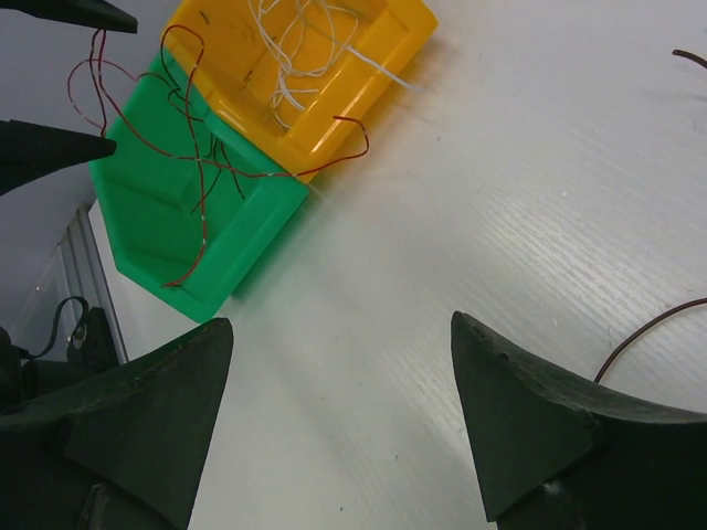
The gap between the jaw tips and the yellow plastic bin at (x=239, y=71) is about 30.0 cm.
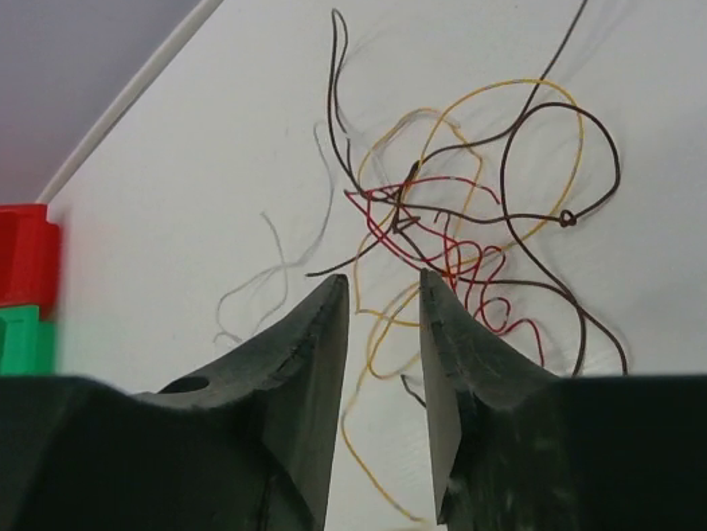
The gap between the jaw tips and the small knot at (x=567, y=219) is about 12.8 cm.
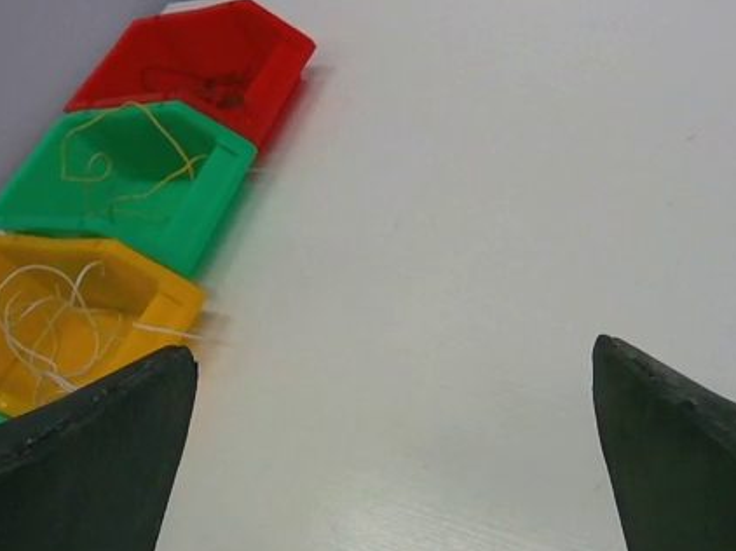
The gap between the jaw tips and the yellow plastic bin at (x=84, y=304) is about 43.6 cm.
